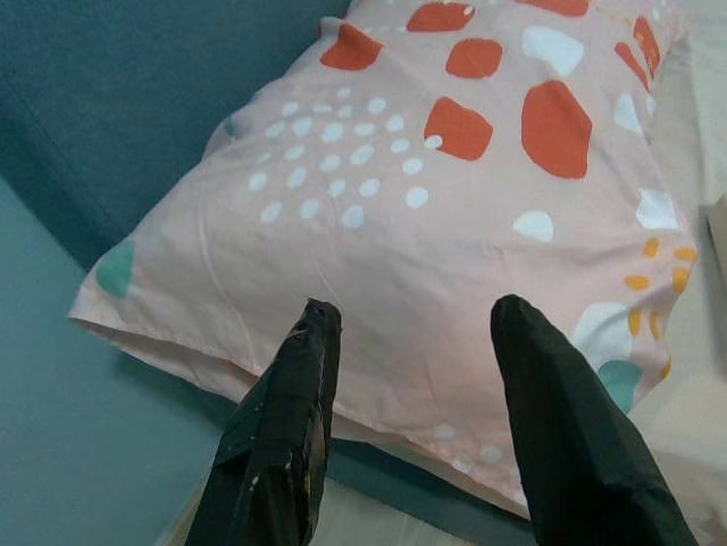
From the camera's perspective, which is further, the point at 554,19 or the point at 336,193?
the point at 554,19

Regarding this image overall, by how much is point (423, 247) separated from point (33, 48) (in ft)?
0.841

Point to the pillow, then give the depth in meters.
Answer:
(453, 205), 0.259 meters

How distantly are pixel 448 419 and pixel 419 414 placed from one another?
17 millimetres

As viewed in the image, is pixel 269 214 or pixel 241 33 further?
pixel 241 33

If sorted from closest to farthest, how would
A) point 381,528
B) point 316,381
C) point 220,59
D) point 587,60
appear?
point 316,381
point 587,60
point 220,59
point 381,528

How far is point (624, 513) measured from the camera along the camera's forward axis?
60mm

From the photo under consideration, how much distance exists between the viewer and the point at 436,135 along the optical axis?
0.928ft

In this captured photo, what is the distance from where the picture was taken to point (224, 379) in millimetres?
346

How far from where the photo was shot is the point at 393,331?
0.264 meters

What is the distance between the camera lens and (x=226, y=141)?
346 mm

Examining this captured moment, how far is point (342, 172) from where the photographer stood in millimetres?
279

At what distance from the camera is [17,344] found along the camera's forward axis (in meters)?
0.392

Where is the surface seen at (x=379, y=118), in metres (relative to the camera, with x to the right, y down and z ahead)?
(0.006, -0.097, 0.297)

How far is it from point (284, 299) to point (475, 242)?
0.118 m

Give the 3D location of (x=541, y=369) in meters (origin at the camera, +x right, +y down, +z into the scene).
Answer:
(0.030, 0.017, 0.081)

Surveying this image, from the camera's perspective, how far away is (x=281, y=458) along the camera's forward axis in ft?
0.204

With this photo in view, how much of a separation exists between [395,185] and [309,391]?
0.676 ft
